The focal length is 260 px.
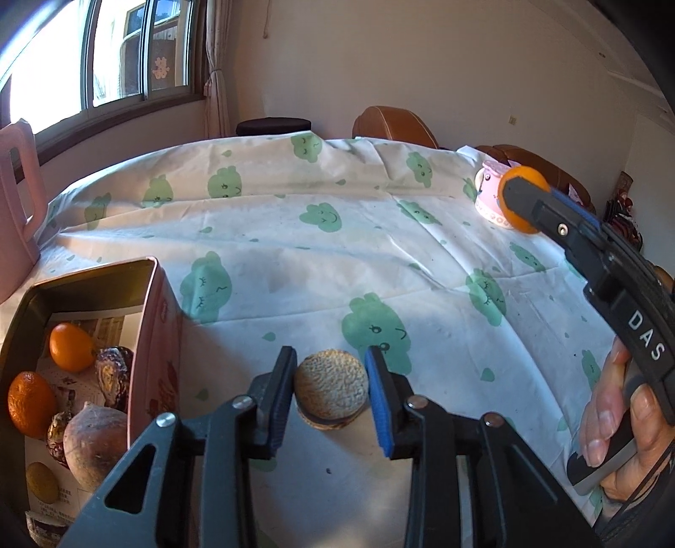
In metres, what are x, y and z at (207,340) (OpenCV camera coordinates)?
(-0.078, 0.033, 0.150)

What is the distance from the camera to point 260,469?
10.0cm

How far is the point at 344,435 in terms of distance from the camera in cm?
11.8

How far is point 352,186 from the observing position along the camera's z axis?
0.324 meters

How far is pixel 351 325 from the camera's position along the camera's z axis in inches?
6.78

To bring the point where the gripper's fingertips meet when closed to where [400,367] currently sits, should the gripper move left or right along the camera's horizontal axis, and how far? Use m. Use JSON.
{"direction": "right", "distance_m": 0.044}

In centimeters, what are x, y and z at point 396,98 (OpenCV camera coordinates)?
(59.3, -170.8, 179.8)

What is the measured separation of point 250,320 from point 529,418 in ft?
0.683

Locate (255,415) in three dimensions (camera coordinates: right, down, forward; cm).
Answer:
(-2.4, 4.2, 7.5)

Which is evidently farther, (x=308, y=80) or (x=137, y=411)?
(x=308, y=80)

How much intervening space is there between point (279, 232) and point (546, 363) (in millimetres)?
278

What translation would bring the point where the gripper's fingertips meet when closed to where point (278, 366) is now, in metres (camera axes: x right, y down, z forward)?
(-0.021, -0.003, -0.031)

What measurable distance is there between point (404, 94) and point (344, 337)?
2475 mm

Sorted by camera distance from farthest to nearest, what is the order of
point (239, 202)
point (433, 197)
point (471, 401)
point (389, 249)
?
point (433, 197), point (239, 202), point (389, 249), point (471, 401)

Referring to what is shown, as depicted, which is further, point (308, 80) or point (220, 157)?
point (308, 80)

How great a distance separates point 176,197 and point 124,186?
88 mm

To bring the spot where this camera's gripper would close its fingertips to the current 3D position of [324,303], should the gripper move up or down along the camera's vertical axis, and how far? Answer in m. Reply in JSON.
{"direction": "up", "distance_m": 0.024}

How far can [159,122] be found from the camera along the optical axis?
1.128 m

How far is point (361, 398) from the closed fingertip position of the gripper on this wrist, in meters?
0.037

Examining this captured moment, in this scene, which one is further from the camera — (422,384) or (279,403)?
(422,384)

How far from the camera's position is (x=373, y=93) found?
178.8 centimetres

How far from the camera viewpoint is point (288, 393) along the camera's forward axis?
0.311ft

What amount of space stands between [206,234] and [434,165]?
354 millimetres

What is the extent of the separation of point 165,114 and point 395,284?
1882 millimetres

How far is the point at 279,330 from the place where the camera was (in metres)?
0.163

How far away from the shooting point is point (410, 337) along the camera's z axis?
0.169 m

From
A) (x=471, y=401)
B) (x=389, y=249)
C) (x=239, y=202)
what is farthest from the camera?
(x=239, y=202)
